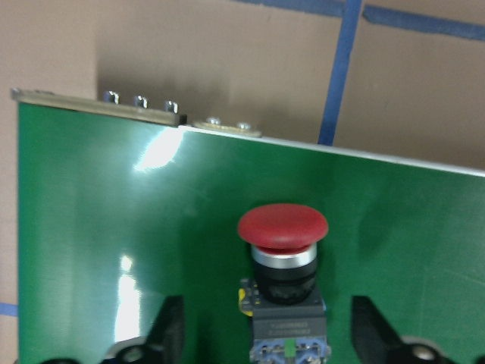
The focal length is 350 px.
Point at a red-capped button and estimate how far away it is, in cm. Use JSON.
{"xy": [286, 227], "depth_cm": 16.4}
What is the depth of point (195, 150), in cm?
17.3
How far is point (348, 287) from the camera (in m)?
0.188
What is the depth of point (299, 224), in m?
0.166
